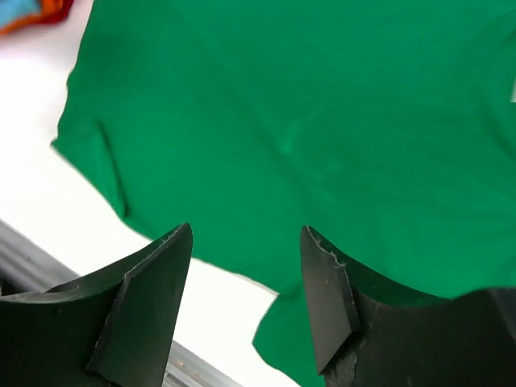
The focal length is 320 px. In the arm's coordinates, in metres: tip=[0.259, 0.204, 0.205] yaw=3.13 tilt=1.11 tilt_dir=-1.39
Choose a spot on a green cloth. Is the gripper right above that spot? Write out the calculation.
Green cloth: pixel (247, 120)
Going straight down, the gripper lands at: (317, 246)
Offset right in the picture ≈ -0.077 m
Offset up in the picture ≈ 0.145 m
Picture right, in the arm's axes = (cos(yaw), sin(yaw)) = (cos(3.13), sin(3.13)) = (-1.000, 0.012)
Picture up, in the arm's axes = (-sin(yaw), cos(yaw)) = (-0.012, -1.000)
Move = offset right · picture right + offset up · picture up = -0.077 · (-1.000, 0.012) + 0.145 · (-0.012, -1.000) = (0.075, -0.146) m
New position = tip + move = (0.259, 0.204) + (0.075, -0.146) = (0.334, 0.058) m
Distance to move = √(0.075² + (-0.146)²) = 0.164 m
Lined up (within 0.02 m)? 0.164 ≥ 0.02, so no
